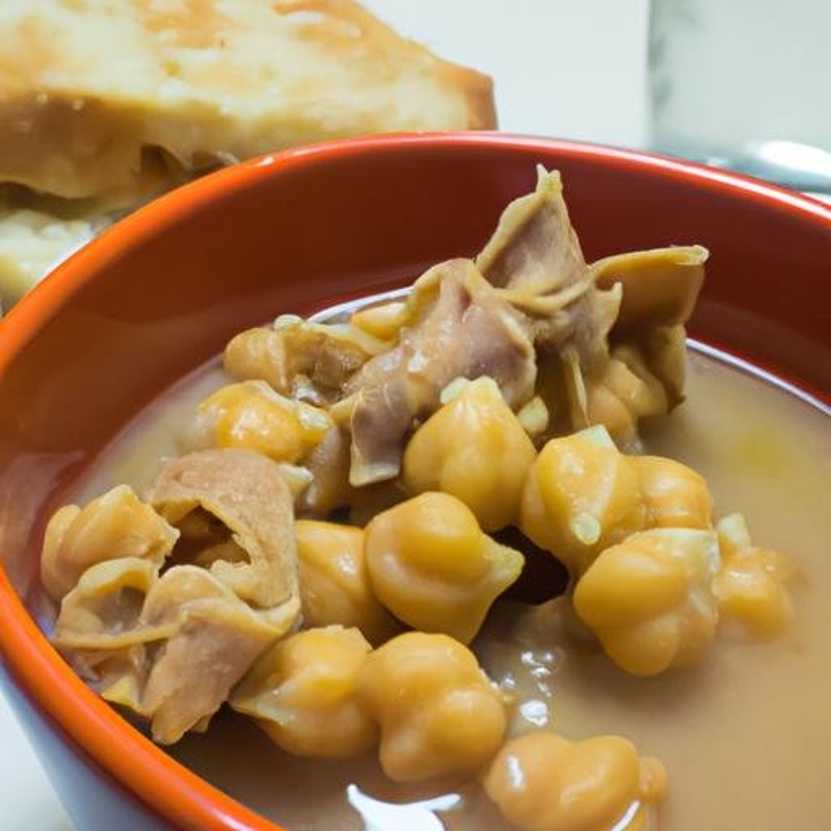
1. Width across the chickpea @ x=437, y=565, please. Tell me briefly.
Somewhere near 1.1 centimetres.
2. Say the depth of the chickpea @ x=437, y=565. Tell me briefly.
Its depth is about 17.4 centimetres.
